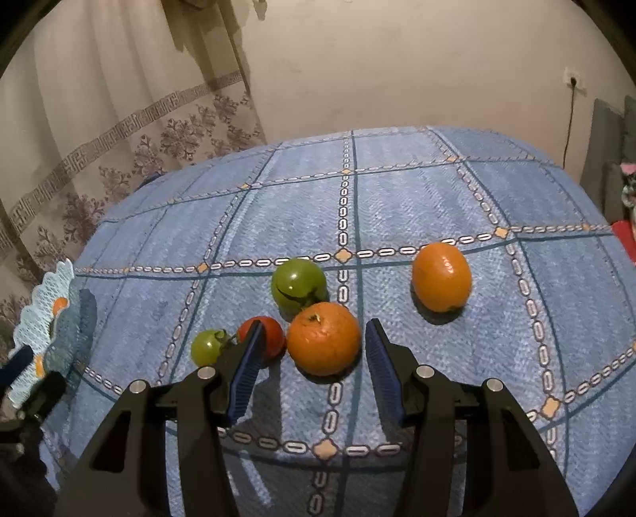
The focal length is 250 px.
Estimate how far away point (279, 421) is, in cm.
11.0
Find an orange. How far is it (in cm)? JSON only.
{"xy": [323, 350], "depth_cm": 10.9}
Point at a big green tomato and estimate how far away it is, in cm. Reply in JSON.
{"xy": [298, 284], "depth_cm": 13.7}
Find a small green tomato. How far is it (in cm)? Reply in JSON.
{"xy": [207, 347], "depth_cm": 12.4}
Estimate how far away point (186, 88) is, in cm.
54.0
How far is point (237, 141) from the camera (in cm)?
93.5
